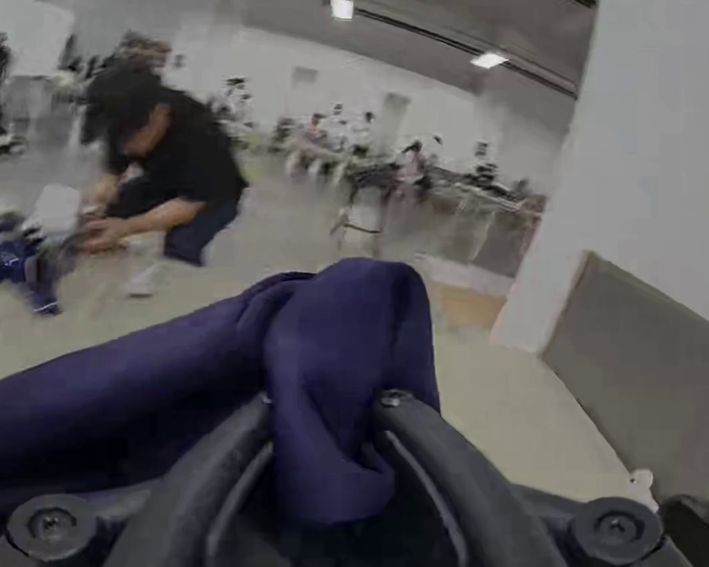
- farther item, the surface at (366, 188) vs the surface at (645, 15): The surface at (366, 188).
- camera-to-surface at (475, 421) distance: 0.791 m.
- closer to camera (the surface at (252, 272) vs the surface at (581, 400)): The surface at (581, 400).
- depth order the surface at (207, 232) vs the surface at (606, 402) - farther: The surface at (207, 232).
